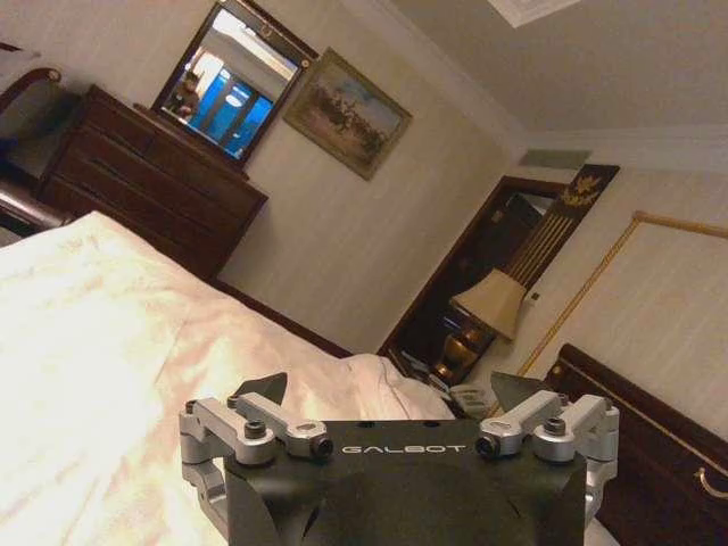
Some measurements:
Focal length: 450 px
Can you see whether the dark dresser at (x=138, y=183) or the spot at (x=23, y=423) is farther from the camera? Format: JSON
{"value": "dark dresser at (x=138, y=183)"}

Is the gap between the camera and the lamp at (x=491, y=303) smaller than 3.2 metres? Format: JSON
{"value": true}

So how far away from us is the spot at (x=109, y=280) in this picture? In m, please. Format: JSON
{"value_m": 1.09}

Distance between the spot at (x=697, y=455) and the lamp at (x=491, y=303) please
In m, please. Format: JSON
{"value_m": 1.14}

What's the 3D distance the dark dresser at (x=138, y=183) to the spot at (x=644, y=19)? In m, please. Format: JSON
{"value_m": 2.68}

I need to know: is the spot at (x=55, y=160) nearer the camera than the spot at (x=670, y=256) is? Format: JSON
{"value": false}

